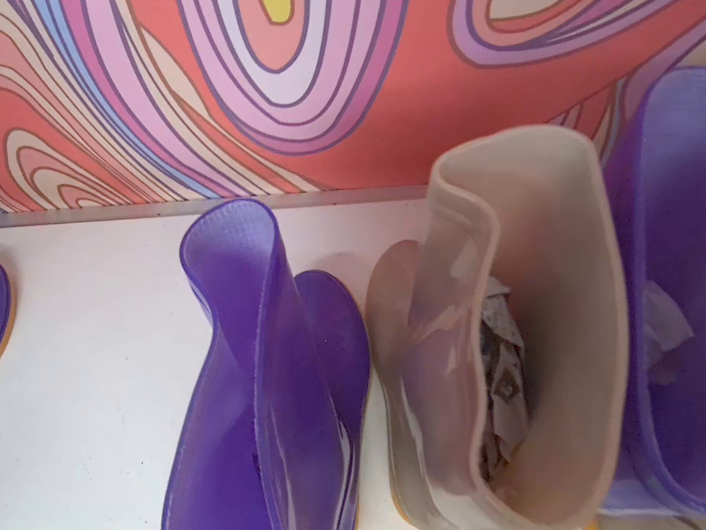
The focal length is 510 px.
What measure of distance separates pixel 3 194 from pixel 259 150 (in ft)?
1.11

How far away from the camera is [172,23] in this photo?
44.9 centimetres

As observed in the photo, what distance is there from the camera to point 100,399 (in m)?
0.46

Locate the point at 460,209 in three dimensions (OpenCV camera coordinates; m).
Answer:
(0.041, -0.020, 0.236)

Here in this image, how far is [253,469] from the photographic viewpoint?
179 millimetres

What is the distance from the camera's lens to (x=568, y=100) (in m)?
0.56

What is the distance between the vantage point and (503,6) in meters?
0.48

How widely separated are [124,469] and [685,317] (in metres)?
0.41

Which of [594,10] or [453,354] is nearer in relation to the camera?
[453,354]

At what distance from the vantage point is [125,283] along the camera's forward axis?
52.8 centimetres

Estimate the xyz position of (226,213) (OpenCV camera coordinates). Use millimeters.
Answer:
(-58, -22, 230)

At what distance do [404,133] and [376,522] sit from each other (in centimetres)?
35.3

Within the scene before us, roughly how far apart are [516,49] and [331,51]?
0.15m

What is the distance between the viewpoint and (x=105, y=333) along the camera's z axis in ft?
1.63

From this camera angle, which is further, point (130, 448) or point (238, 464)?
point (130, 448)

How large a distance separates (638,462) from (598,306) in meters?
0.05

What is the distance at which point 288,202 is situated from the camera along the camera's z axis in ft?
1.96

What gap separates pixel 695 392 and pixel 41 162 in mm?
604

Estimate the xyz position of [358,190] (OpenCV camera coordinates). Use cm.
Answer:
(-0.1, -7.6, 60.9)

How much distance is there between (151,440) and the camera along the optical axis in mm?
441

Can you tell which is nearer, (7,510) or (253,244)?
(253,244)

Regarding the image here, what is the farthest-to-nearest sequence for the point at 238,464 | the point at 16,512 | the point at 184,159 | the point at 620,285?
the point at 184,159 > the point at 16,512 > the point at 620,285 > the point at 238,464

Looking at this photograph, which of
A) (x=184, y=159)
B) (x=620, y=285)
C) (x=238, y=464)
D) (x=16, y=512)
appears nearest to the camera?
(x=238, y=464)
